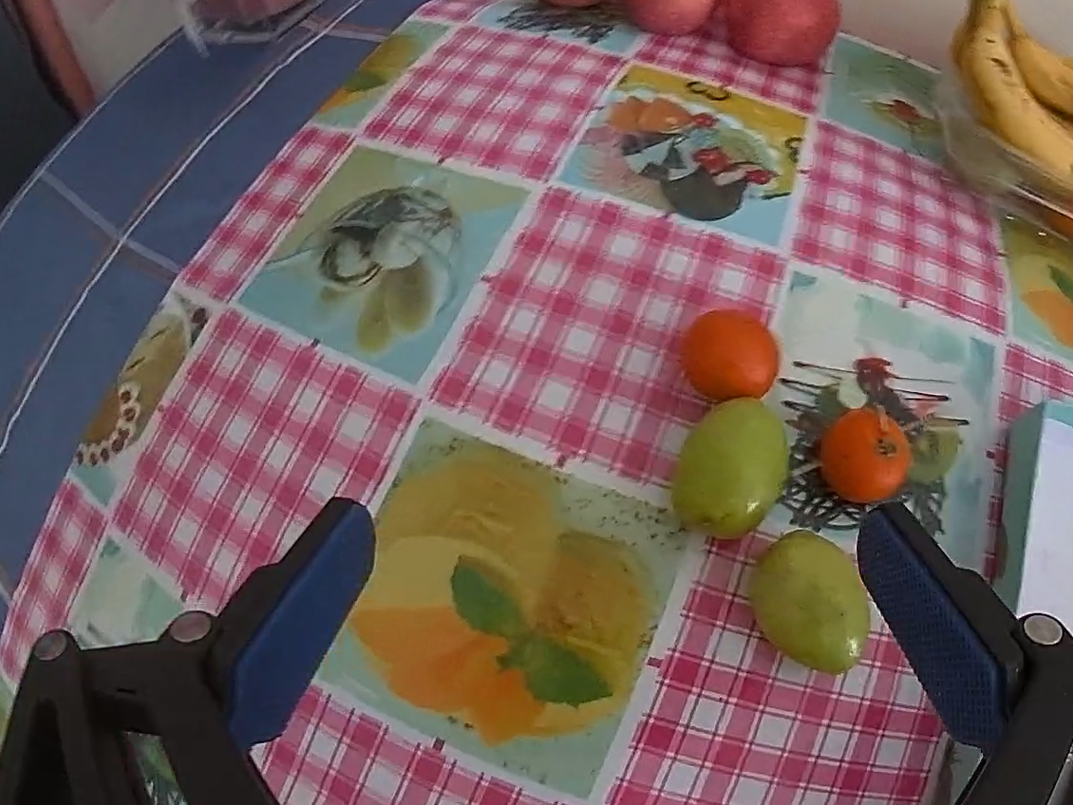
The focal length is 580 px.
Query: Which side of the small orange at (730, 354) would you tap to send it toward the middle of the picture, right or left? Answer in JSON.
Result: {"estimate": "right"}
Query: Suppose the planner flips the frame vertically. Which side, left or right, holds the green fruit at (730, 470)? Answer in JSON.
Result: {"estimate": "right"}
